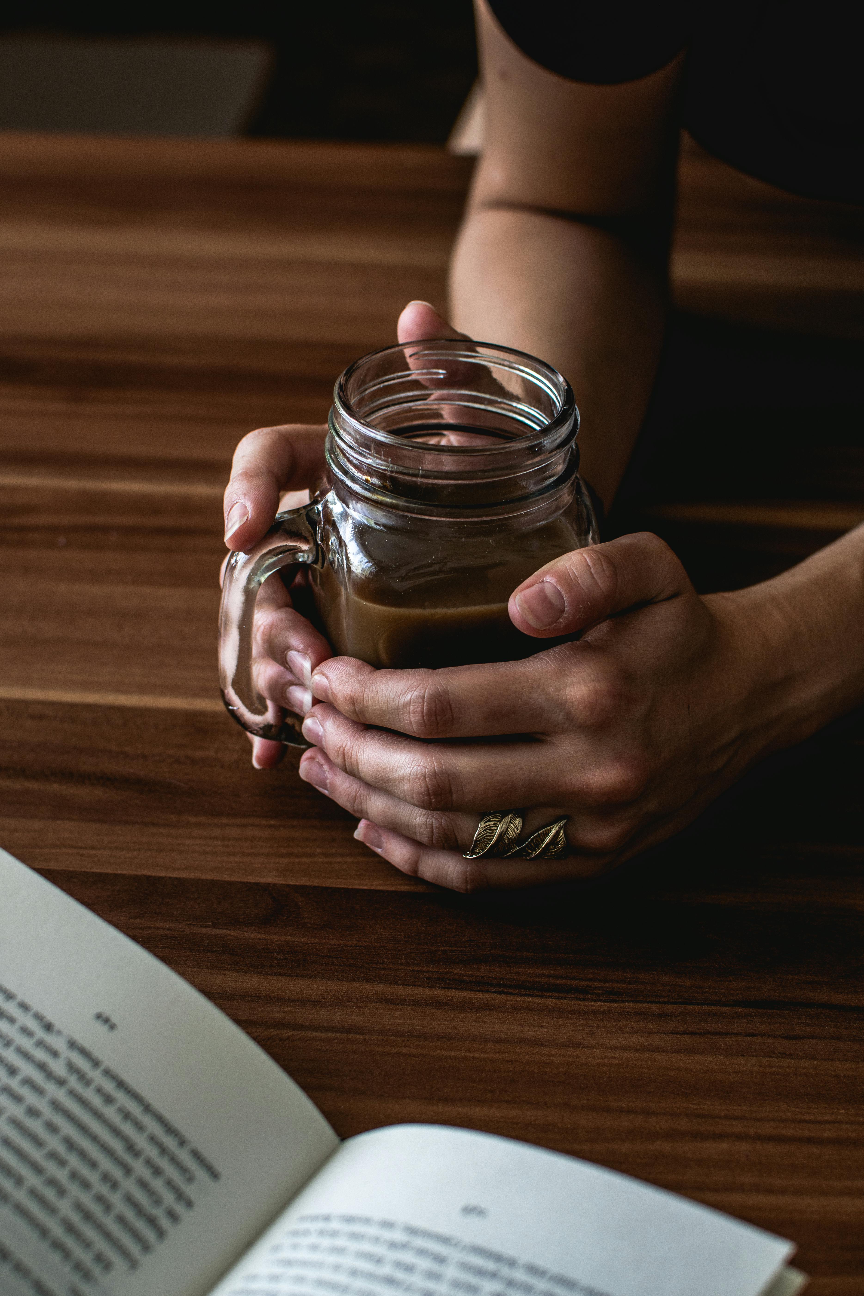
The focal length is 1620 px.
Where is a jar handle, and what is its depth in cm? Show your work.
Pixel: (240, 620)
Edges: (245, 728), (279, 513)
Size in pixels = √((279 − 245)² + (728 − 513)²) = 218 px
True size ≈ 7.4 cm
Depth = focal length × true size ÷ size in pixels = 1620 × 7.4 ÷ 218 = 55.0 cm
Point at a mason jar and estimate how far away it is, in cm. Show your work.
Pixel: (421, 517)
Edges: (238, 719), (553, 369)
Size in pixels = √((553 − 238)² + (719 − 369)²) = 471 px
True size ≈ 15.1 cm
Depth = focal length × true size ÷ size in pixels = 1620 × 15.1 ÷ 471 = 51.9 cm
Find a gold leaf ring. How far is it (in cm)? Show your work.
Pixel: (508, 836)
Edges: (474, 837), (566, 840)
Size in pixels = √((566 − 474)² + (840 − 837)²) = 92 px
True size ≈ 3.0 cm
Depth = focal length × true size ÷ size in pixels = 1620 × 3.0 ÷ 92 = 52.8 cm
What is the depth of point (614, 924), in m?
0.538
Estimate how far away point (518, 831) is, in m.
0.528
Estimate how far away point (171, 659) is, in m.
0.636
